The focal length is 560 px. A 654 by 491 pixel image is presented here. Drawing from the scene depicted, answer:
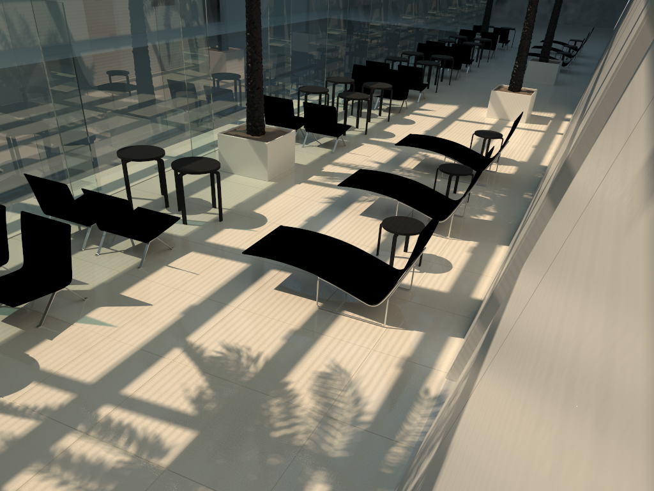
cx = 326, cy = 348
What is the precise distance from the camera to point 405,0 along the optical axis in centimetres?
1759

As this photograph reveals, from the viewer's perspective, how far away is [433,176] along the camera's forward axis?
34.0 ft

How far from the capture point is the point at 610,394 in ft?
1.54

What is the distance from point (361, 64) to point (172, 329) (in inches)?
521

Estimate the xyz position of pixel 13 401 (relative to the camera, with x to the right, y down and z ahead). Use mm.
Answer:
(-2726, 451, 4836)

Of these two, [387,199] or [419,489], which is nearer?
[419,489]

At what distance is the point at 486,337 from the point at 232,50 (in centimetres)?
1005

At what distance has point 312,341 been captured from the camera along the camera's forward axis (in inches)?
228

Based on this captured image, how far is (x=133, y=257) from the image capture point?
7094 millimetres

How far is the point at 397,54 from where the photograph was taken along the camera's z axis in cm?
1844

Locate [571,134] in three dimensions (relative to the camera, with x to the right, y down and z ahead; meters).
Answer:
(2.60, -2.28, 5.92)

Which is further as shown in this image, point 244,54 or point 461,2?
point 461,2

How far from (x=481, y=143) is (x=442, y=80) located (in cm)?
731

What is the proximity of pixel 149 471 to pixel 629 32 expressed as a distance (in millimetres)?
5176

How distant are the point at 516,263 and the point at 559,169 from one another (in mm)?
759

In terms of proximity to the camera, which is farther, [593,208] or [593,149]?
[593,149]

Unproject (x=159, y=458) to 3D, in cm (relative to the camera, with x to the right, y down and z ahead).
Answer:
(-132, 86, 439)

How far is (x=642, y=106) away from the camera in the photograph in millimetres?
1256

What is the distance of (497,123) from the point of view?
45.7 ft

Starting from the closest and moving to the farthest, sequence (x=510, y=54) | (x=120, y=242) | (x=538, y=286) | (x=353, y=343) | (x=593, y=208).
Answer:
(x=593, y=208), (x=538, y=286), (x=353, y=343), (x=120, y=242), (x=510, y=54)

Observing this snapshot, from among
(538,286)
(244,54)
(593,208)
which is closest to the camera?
(593,208)

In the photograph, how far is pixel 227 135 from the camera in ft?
31.2

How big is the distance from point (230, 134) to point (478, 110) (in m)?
8.31
